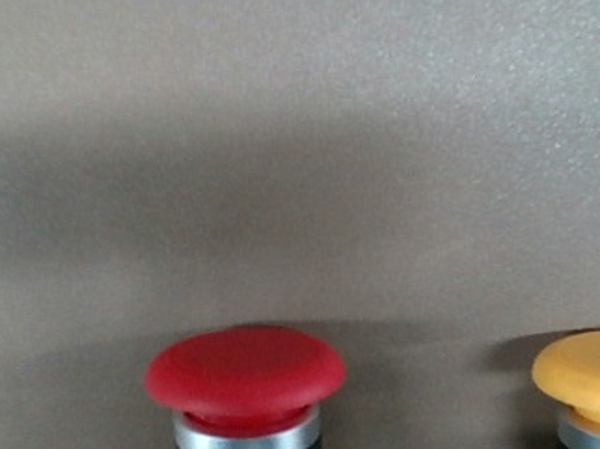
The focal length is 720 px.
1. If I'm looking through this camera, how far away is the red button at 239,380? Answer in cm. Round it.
Approximately 14 centimeters.
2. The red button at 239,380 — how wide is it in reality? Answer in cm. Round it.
My estimate is 4 centimeters.
